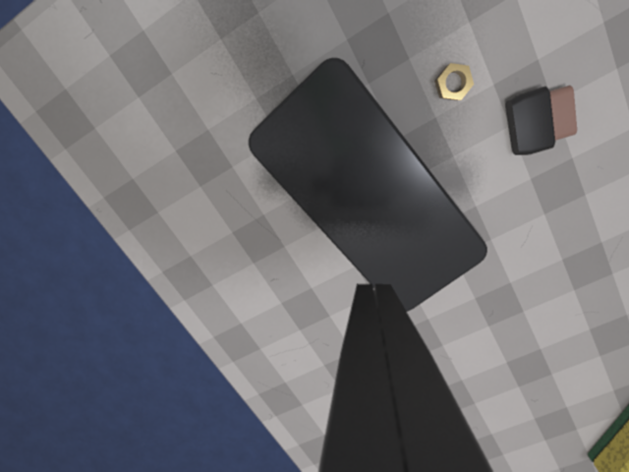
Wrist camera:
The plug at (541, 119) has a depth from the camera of 16.4 cm.
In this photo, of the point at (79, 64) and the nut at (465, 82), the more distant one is the point at (79, 64).
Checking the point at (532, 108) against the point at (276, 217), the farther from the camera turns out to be the point at (276, 217).
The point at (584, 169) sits 17.8 cm from the camera.
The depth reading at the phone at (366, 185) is 18.7 cm.
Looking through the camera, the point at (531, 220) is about 19.1 cm away.
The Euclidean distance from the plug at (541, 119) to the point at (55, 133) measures 26.9 cm.
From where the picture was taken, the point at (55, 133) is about 20.7 cm away.
